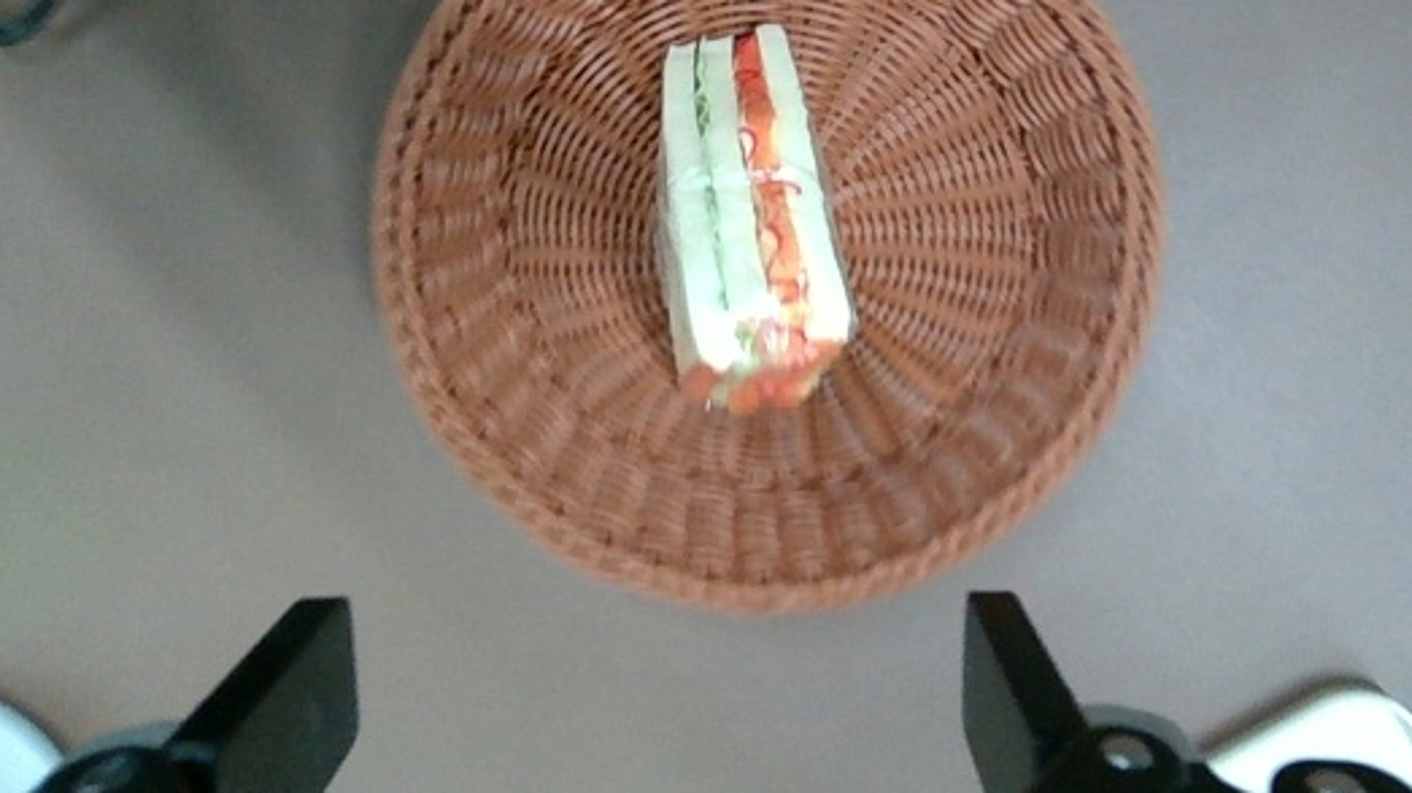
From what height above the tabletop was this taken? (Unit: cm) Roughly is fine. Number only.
44
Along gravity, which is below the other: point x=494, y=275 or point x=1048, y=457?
point x=494, y=275
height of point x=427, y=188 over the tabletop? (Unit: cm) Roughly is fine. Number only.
5
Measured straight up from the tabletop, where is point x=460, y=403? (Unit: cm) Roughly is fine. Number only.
5
